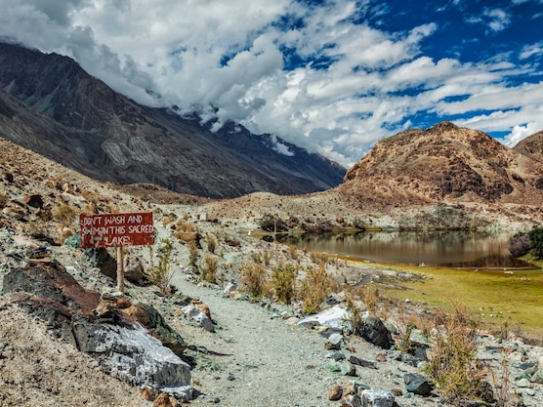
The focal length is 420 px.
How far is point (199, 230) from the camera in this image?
29.1 m

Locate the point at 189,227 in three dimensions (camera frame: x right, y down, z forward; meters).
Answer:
(-5.23, 1.58, 27.24)

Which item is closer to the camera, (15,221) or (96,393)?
(96,393)

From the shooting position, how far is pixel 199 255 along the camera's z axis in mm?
21983

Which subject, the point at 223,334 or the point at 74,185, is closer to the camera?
the point at 223,334

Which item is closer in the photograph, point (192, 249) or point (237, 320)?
point (237, 320)

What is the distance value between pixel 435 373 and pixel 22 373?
666 cm

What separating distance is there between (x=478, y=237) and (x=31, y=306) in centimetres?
7387

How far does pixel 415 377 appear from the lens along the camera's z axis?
24.6 ft

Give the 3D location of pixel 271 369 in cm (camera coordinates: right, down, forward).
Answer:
(-1, 313, 794)

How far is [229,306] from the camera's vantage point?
13.0 meters

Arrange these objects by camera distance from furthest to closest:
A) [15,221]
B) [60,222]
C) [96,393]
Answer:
[60,222] → [15,221] → [96,393]

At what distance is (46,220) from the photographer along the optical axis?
14808 millimetres

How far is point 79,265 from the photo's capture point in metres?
10.8

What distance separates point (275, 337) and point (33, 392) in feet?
19.3

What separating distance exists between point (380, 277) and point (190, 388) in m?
22.6

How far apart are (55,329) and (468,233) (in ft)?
274

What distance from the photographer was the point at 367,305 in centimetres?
1426

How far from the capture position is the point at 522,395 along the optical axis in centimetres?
786

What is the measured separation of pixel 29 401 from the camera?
15.9 ft

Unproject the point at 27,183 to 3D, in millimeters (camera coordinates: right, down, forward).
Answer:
(-11386, -909, 20030)

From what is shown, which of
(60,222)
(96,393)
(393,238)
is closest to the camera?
(96,393)

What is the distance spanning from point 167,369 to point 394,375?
4.40 meters
